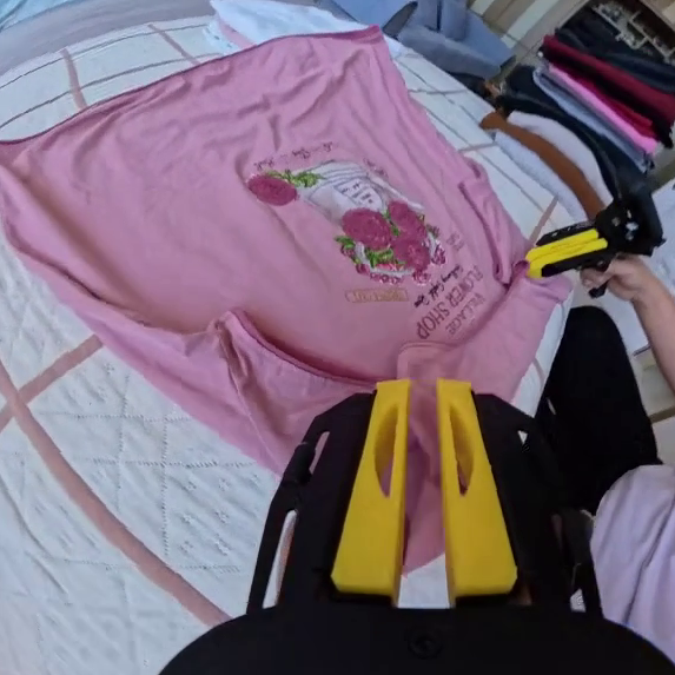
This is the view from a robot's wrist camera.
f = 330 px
Are the camera and the light pink short-sleeve shirt at pixel 197,164 more than 0.2 metres apart? Return JSON.
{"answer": true}

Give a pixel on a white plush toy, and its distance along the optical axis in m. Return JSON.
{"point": null, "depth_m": null}

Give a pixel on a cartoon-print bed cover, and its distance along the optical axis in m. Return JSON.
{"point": null, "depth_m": null}

